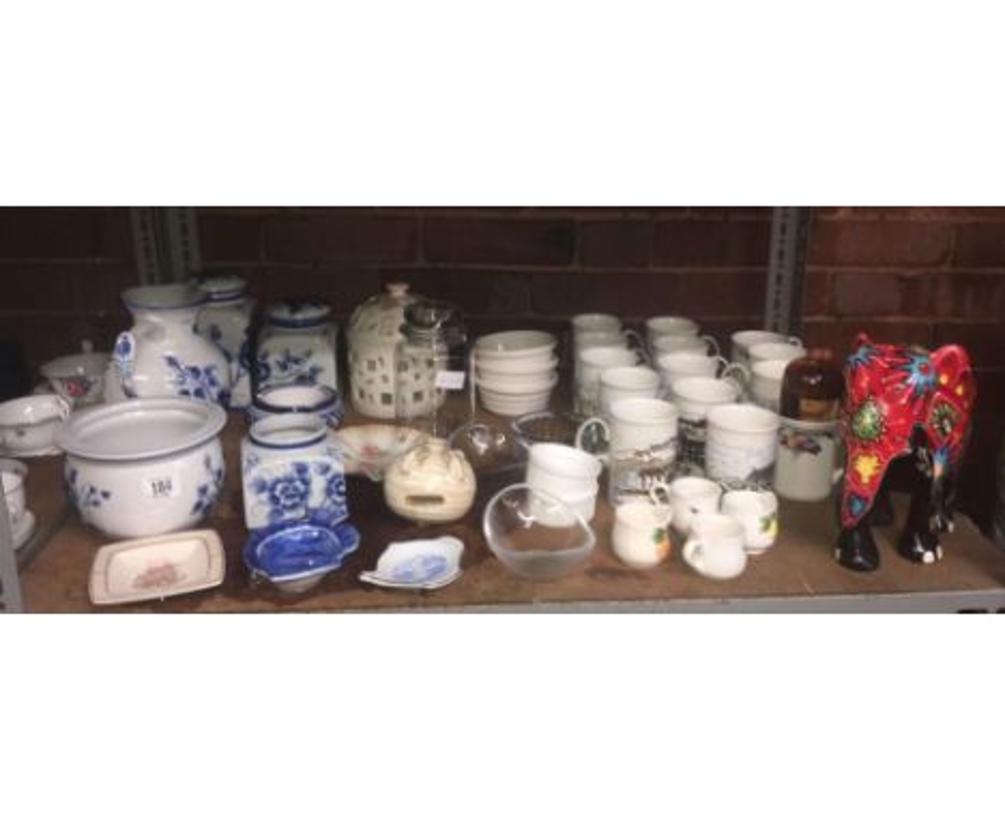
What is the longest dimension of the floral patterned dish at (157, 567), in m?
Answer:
0.15 meters
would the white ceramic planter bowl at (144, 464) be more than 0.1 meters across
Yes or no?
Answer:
yes
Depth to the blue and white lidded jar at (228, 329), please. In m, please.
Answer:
2.24 meters
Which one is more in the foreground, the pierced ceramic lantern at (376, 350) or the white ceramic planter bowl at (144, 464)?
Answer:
the white ceramic planter bowl
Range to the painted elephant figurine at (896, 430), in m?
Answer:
1.78 meters
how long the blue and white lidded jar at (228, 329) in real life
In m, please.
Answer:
0.18 meters
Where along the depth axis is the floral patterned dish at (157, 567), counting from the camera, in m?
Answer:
1.84 meters
